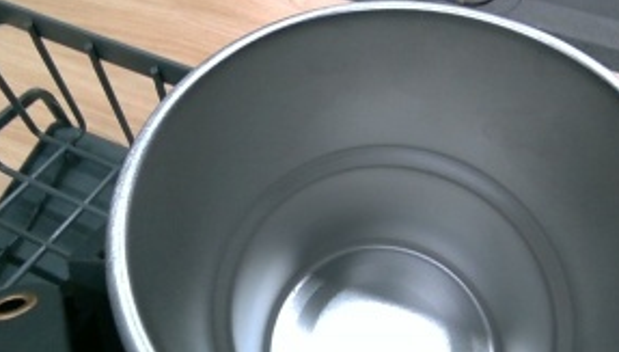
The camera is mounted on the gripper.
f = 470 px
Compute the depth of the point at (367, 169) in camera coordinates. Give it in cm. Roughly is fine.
Looks like 9 cm.
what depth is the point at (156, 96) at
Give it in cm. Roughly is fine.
It's about 30 cm away.
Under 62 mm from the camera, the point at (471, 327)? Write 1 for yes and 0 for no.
0
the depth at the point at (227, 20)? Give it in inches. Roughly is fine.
Looks like 13 in.
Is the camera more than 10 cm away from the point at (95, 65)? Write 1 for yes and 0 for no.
1
